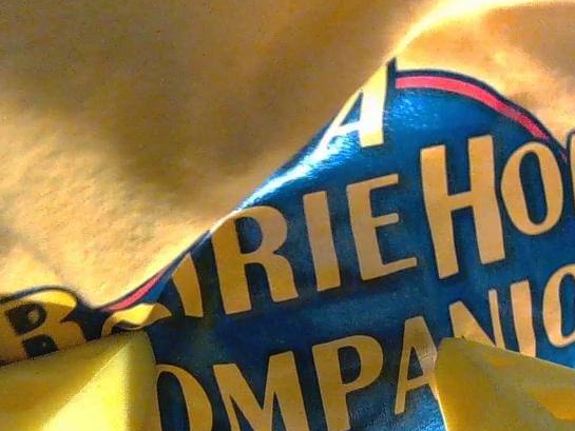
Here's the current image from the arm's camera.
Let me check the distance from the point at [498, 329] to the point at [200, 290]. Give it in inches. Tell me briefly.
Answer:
approx 3.0 inches
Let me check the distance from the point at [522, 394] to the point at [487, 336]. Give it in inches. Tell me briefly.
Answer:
approx 1.6 inches
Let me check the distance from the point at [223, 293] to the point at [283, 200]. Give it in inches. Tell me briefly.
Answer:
approx 0.9 inches
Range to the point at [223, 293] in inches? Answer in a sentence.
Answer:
It's about 3.4 inches away.
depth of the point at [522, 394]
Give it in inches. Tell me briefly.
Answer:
Approximately 2.6 inches.
